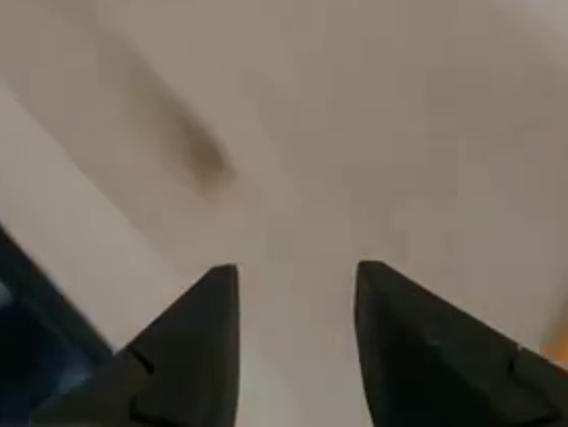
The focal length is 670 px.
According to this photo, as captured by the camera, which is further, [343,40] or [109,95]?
[109,95]

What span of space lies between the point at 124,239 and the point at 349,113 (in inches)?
3.82

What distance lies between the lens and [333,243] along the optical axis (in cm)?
22.4

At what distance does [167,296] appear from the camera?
0.815ft

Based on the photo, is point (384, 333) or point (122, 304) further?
point (122, 304)

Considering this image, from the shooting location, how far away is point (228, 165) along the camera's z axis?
8.86 inches

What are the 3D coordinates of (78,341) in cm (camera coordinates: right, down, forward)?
(-8.3, 5.1, 26.3)

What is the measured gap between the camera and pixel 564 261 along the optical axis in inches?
8.14

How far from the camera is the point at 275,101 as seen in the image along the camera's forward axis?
214mm

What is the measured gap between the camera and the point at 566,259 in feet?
0.677

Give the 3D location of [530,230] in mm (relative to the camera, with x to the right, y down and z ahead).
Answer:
(73, 5, 207)

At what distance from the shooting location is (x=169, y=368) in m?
0.069

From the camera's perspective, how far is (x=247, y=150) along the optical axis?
222 mm

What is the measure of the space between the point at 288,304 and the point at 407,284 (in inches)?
5.53

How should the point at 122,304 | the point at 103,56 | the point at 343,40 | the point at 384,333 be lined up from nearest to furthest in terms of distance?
the point at 384,333
the point at 343,40
the point at 103,56
the point at 122,304

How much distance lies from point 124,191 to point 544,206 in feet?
0.460

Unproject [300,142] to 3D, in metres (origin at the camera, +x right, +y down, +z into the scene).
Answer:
(0.005, -0.023, 0.216)

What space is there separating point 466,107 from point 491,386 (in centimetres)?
14.5

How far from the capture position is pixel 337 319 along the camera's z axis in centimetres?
23.3

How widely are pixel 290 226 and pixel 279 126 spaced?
0.113 feet

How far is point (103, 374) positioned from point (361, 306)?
0.148 feet

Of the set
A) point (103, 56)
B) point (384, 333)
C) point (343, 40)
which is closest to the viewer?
point (384, 333)

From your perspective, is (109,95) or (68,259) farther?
(68,259)
